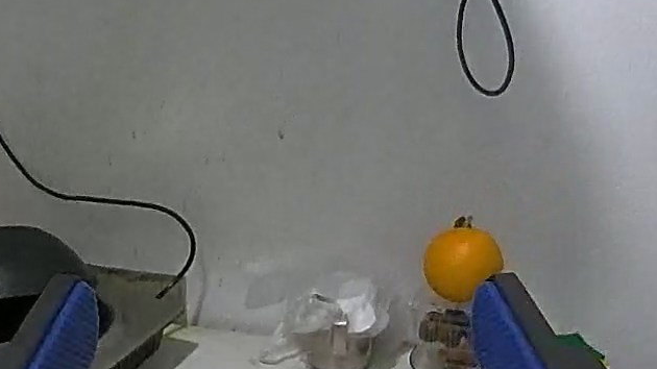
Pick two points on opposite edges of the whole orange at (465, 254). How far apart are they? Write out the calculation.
True size ≈ 9.0 cm
Opposite edges: (432, 287), (488, 233)
Size in the image = √((488 - 432)² + (287 - 233)²) = 78 px
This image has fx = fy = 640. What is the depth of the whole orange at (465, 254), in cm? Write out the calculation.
Distance from the camera = focal length · true size / size in the image = 640 · 9.0 / 78 = 73.8 cm
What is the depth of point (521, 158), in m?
0.816
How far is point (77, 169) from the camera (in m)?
0.976
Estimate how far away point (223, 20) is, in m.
0.899
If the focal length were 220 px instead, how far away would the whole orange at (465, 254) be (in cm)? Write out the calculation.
Distance from the camera = focal length · true size / size in the image = 220 · 9.0 / 78 = 25.4 cm
